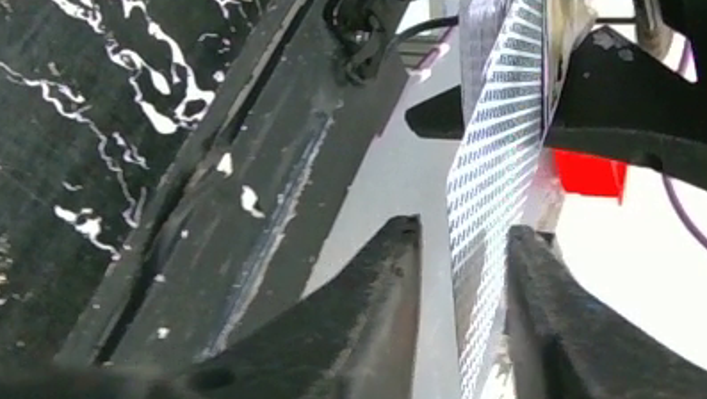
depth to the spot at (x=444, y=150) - 68.9cm
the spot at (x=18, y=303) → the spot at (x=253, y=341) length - 29.8cm
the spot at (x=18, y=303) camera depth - 35.6cm
